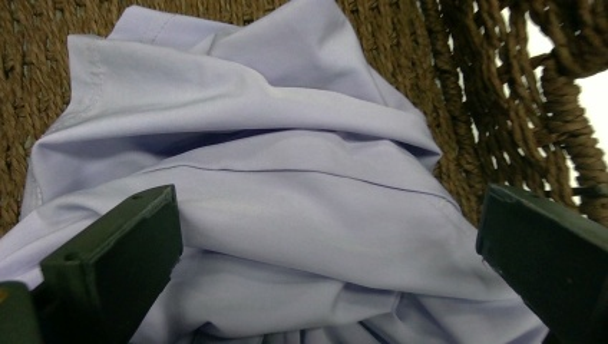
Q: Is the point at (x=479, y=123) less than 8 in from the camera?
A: Yes
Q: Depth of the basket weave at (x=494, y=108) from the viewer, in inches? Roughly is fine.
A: 5 in
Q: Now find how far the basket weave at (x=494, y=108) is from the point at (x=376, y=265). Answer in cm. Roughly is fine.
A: 10 cm
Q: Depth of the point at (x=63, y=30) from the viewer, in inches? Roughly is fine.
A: 6 in
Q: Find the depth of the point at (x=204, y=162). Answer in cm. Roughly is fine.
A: 11 cm
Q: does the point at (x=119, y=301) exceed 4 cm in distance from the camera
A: Yes
